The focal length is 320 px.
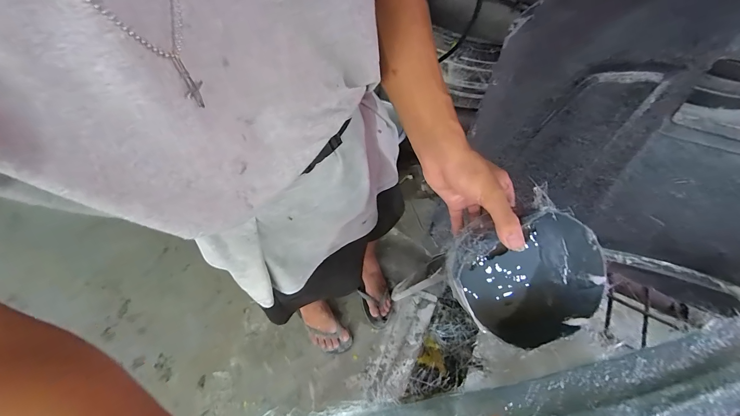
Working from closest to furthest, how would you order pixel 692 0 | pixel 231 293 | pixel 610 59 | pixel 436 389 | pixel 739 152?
pixel 436 389, pixel 692 0, pixel 610 59, pixel 739 152, pixel 231 293

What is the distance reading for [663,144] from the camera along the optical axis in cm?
95.0

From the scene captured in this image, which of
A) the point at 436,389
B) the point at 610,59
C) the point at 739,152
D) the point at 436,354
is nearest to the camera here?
the point at 436,389

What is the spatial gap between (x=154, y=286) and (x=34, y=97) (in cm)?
120.4

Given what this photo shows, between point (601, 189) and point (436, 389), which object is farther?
point (601, 189)

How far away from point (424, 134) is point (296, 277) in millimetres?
287

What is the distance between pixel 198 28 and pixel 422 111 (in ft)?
0.735

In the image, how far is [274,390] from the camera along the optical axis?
1034 mm

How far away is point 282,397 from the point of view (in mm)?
1025

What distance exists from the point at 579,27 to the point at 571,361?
80.5 centimetres

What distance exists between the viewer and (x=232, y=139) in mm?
263

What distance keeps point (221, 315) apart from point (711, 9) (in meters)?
1.566

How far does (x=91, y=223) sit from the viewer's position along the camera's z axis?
1.140 m

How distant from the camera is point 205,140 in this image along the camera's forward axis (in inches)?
9.51

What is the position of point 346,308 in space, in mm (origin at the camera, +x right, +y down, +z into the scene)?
(-88, 373, 1199)

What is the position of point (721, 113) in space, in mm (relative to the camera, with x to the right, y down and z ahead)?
(1042, -280, 960)

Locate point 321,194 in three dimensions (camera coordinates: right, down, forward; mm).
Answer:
(-60, -16, 400)

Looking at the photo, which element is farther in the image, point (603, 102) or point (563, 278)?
point (603, 102)

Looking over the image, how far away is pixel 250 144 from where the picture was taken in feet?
0.921

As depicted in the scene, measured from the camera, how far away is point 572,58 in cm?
82.8

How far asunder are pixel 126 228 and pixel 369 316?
96.7cm

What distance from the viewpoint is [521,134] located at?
3.236 feet

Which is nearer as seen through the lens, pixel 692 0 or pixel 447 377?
pixel 447 377
